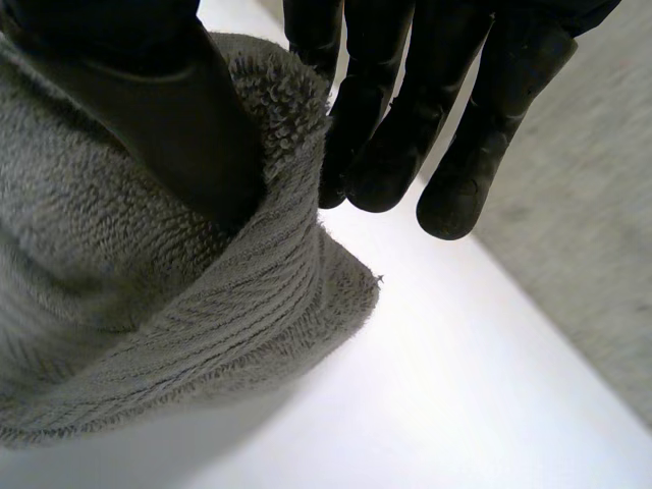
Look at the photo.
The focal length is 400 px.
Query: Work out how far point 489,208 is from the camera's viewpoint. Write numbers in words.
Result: Twenty-four inches
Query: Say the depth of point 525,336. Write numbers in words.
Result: Twenty inches
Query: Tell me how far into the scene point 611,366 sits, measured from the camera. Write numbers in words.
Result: Twenty-two inches
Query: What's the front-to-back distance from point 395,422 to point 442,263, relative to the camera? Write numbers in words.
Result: Nine inches
